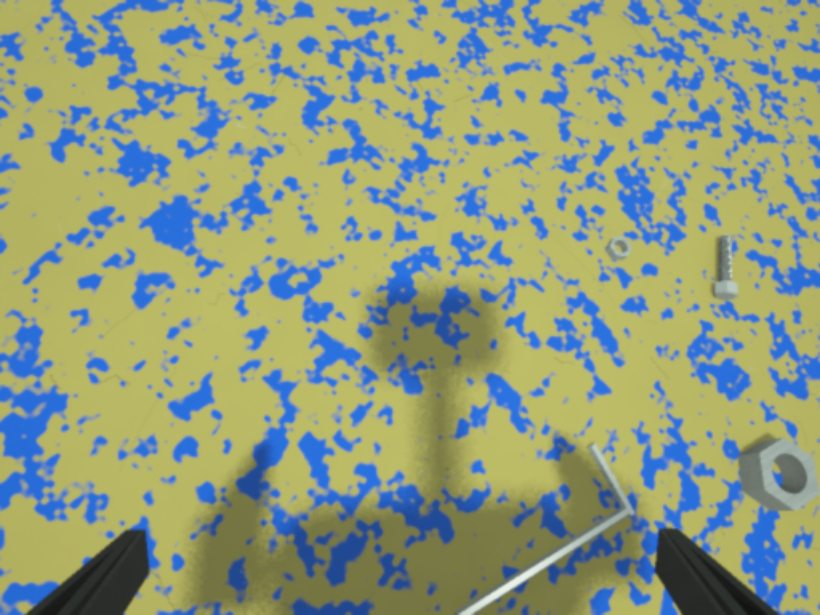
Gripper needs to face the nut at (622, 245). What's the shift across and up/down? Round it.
right: 10 cm / up: 4 cm
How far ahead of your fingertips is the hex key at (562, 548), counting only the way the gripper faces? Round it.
10 cm
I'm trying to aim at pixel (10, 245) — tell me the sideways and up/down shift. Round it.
left: 15 cm / up: 5 cm
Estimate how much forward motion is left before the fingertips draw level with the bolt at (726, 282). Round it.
17 cm
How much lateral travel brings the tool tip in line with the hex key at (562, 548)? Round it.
right: 6 cm
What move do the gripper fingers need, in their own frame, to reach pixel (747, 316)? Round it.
right: 16 cm / up: 1 cm / forward: 17 cm
